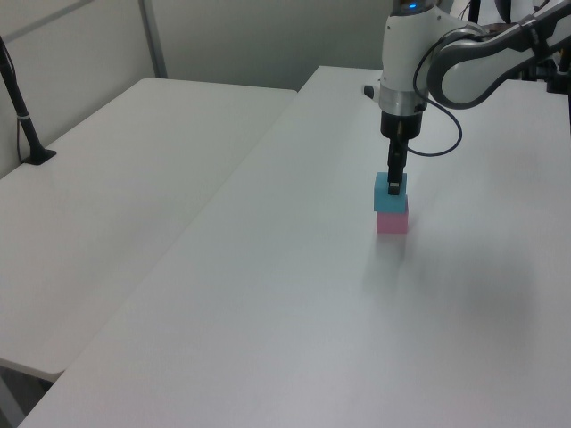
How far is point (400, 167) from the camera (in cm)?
99.9
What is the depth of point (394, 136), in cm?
100.2
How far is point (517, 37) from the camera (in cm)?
78.3
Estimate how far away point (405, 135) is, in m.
0.995
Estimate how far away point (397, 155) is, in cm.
99.1
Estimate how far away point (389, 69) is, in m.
0.932
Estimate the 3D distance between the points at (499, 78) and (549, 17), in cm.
10.2
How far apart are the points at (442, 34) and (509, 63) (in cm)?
13.7
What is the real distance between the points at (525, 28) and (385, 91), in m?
0.250
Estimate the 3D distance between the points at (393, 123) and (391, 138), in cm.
3.2
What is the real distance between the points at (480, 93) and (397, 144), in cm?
21.0
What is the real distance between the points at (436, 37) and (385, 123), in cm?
17.4
